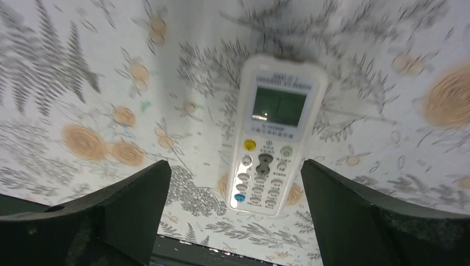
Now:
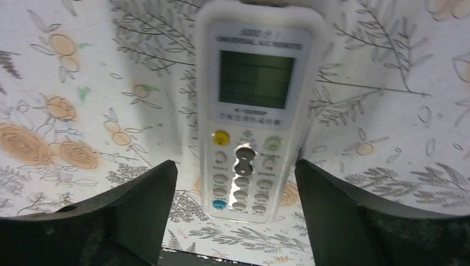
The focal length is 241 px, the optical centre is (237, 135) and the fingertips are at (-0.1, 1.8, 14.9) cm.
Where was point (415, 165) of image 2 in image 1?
[390, 176]
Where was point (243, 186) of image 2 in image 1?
[260, 183]
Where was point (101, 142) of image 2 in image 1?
[149, 144]
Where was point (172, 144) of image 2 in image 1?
[205, 149]
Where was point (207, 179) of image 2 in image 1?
[233, 176]
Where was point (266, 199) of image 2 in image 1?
[277, 194]
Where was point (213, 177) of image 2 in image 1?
[238, 175]
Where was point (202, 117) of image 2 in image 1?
[238, 130]
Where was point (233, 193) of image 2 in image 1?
[251, 188]
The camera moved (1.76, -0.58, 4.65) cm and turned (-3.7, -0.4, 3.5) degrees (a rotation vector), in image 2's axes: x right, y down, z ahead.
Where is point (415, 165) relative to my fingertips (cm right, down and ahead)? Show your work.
In image 1: (390, 176)
Lens distortion: small
With the camera's turn undone = (390, 176) rotated by (3.7, 0.4, -3.5) degrees = (393, 151)
Shift in x = 393 - 415 = -22 px
Pixels from centre = 393 - 237 = 156 px
Depth = (focal length × move right - pixels from centre × move ahead) / shift = (241 × 1.76 - 156 × 4.65) / (-22) = (424.16 - 725.4) / (-22) = -301.24 / (-22) = 13.7 cm
Right of the camera ≈ 10.3 cm
Down from the camera ≈ 1.7 cm
Offset = (right, down, depth) - fingertips = (10.3, 1.7, 13.7) - (-0.1, 1.8, 14.9) = (10.4, -0.1, -1.2) cm
Would closing now pinch that exact spot? no
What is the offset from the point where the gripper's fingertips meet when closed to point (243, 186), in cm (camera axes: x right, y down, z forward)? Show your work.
In image 1: (260, 183)
Lens distortion: small
With the camera's turn undone = (260, 183) rotated by (3.7, 0.4, -3.5) degrees = (264, 166)
Shift in x = 264 - 243 = 21 px
Pixels from centre = 264 - 237 = 27 px
Depth = (focal length × move right - pixels from centre × move ahead) / shift = (241 × 1.76 - 27 × 4.65) / 21 = (424.16 - 125.55) / 21 = 298.61 / 21 = 14.2 cm
Right of the camera = (x - centre x) × depth / focal length = (243 - 237) × 14.2 / 241 = 0.4 cm
Down from the camera = (y - centre y) × depth / focal length = (186 - 135) × 14.2 / 241 = 3.0 cm
Offset = (right, down, depth) - fingertips = (0.4, 3.0, 14.2) - (-0.1, 1.8, 14.9) = (0.5, 1.2, -0.7) cm
Would closing now pinch that exact spot? yes
